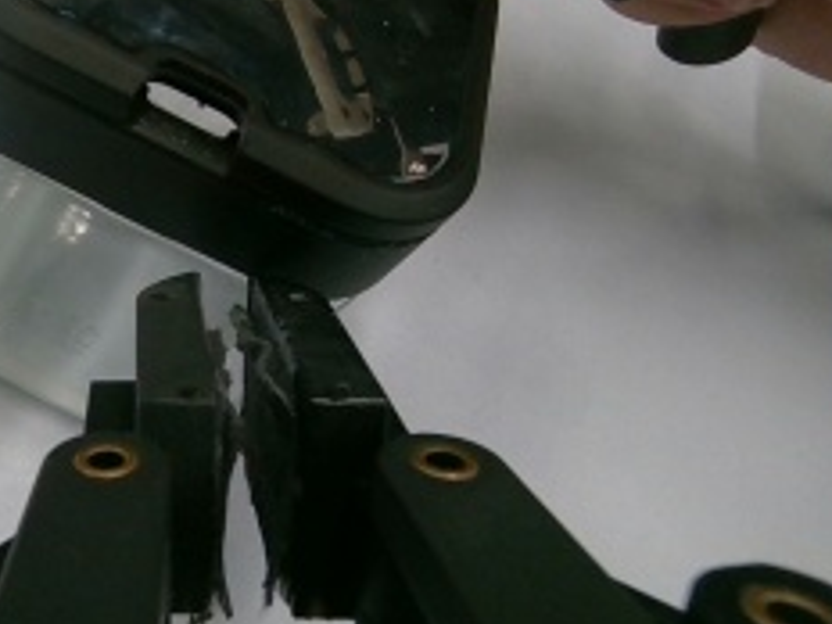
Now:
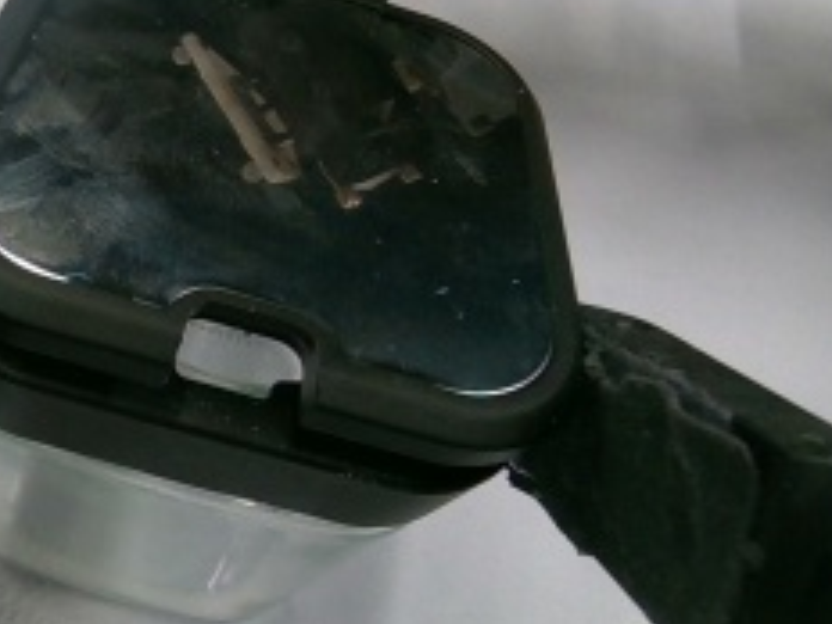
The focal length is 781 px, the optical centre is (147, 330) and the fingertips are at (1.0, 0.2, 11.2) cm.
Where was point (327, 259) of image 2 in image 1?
[278, 55]
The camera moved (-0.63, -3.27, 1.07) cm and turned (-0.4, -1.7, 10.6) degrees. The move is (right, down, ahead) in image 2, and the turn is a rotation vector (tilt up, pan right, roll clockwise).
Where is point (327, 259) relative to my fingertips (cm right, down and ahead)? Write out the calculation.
In image 1: (278, 55)
Lens distortion: small
With the camera's turn undone = (278, 55) rotated by (0.4, 1.7, -10.6) degrees = (248, 26)
Disparity in y = 26 - 259 = -233 px
Pixels from centre = 26 - 330 = -304 px
Depth = (focal length * move down - pixels from centre * move ahead) / disparity = (781 * (-3.27) - (-304) * 1.07) / (-233) = (-2553.87 - (-325.28)) / (-233) = -2228.59 / (-233) = 9.6 cm
Right of the camera = (x - centre x) * depth / focal length = (327 - 147) * 9.6 / 781 = 2.2 cm
Down from the camera = (y - centre y) * depth / focal length = (259 - 330) * 9.6 / 781 = -0.9 cm
From the fingertips = (right, down, depth) - fingertips = (2.2, -0.9, 9.6) - (1.0, 0.2, 11.2) = (1.2, -1.1, -1.6) cm
Would the fingertips close on that exact spot? maybe
